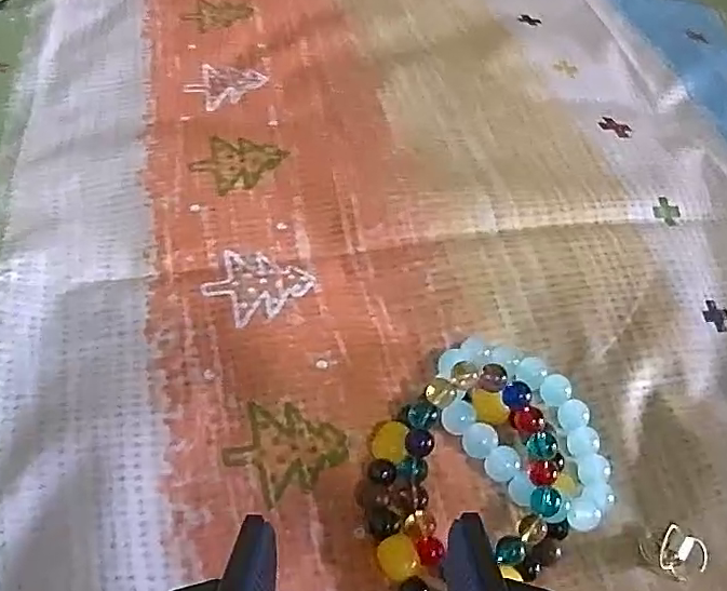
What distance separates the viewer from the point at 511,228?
277 mm

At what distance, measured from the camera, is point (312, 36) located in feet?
1.166

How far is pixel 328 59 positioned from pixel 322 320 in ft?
0.550

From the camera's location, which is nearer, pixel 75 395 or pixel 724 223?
pixel 75 395

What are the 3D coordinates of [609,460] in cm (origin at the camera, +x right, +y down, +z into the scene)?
(8.8, 5.7, 22.0)

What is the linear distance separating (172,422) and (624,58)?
0.343 metres

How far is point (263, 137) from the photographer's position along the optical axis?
0.986ft

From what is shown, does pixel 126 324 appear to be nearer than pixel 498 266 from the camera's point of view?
Yes

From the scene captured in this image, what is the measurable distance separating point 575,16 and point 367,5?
14.1 centimetres

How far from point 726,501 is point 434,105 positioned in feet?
0.743

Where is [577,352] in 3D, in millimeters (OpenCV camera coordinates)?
(82, 21, 245)

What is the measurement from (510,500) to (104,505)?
0.432 feet

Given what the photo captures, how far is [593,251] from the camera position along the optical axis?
0.900 ft

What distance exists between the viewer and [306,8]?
37.3 cm

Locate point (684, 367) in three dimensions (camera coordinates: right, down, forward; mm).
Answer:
(129, 26, 244)

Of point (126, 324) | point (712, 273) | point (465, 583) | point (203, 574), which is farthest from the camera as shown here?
point (712, 273)

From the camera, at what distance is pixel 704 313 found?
0.859ft

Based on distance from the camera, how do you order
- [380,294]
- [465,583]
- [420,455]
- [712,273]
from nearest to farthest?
[465,583] < [420,455] < [380,294] < [712,273]

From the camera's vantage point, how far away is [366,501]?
0.664 ft

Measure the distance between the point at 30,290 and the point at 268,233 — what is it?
9.8 centimetres

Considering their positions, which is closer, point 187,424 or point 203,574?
point 203,574

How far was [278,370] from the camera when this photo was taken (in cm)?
23.0

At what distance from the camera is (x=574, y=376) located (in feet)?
0.785
